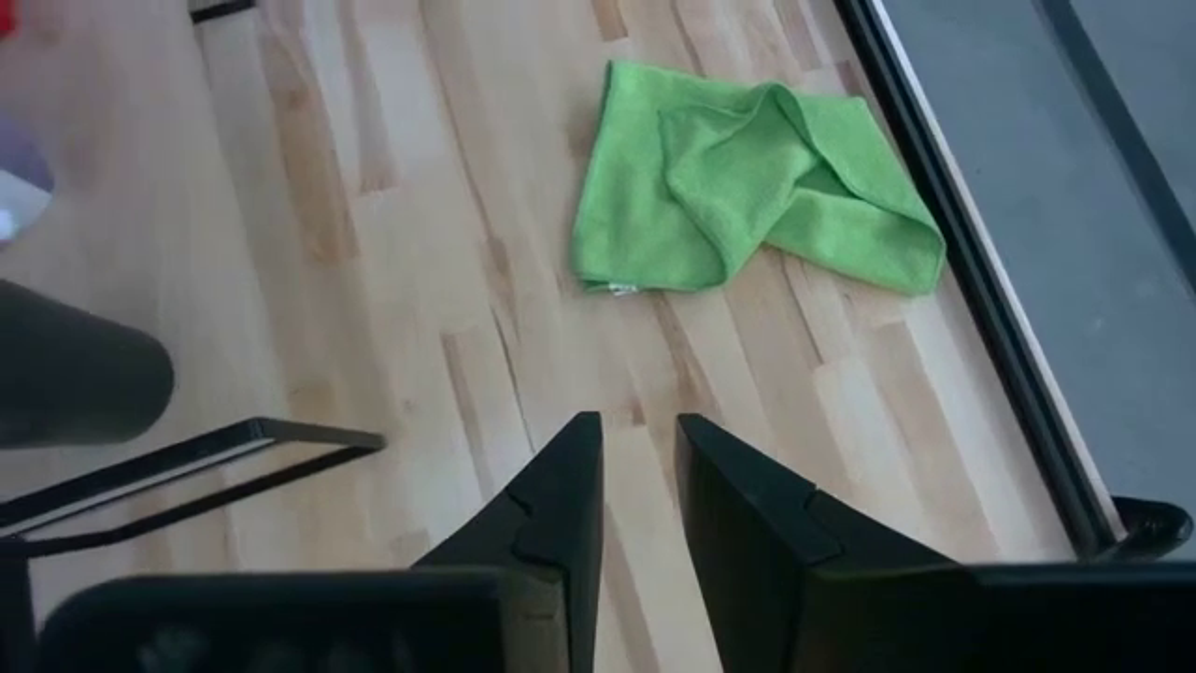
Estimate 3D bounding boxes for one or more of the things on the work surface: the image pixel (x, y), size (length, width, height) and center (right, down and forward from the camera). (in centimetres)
- green cloth: [686, 178]; [27.9, 18.2, 3.7]; [12.4, -12.6, 47.9] cm

